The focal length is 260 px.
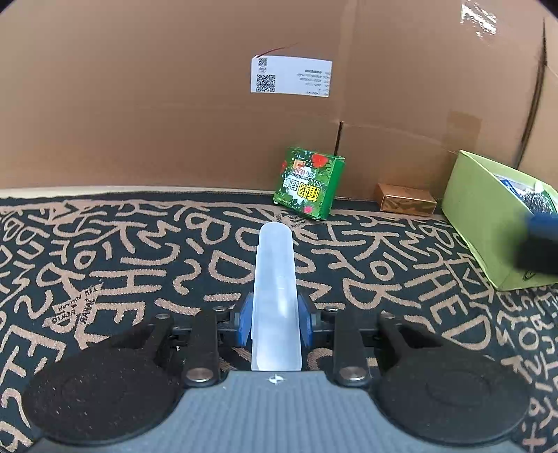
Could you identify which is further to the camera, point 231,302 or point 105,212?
point 105,212

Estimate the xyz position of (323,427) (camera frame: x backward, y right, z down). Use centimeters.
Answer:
(-4.3, 1.0, 4.1)

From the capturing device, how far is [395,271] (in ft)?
0.68

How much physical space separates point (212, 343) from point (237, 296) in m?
0.09

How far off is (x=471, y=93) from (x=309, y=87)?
0.22 metres

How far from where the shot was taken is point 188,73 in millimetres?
212

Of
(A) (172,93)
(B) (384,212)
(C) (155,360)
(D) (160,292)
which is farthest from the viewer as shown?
(B) (384,212)

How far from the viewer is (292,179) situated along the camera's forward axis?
0.846ft

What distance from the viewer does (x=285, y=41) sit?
7.83 inches

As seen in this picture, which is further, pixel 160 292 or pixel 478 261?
pixel 478 261

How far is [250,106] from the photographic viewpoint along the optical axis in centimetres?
24.0

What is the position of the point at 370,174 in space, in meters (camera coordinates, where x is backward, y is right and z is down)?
(-0.294, 0.116, -0.075)

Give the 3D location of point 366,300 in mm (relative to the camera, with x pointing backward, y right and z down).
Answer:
(-178, 67, 47)

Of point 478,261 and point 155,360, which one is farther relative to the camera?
point 478,261

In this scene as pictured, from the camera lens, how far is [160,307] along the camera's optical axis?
15.3 cm

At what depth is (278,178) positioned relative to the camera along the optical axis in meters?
0.29

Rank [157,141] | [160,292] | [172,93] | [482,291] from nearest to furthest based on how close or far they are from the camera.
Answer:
[160,292] → [482,291] → [172,93] → [157,141]

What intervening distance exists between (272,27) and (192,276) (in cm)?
23.7

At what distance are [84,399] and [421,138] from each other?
354 mm

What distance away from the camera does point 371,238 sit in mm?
240

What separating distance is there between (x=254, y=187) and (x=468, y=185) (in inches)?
10.42

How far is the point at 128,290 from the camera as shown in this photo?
160mm

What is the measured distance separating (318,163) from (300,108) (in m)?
0.07
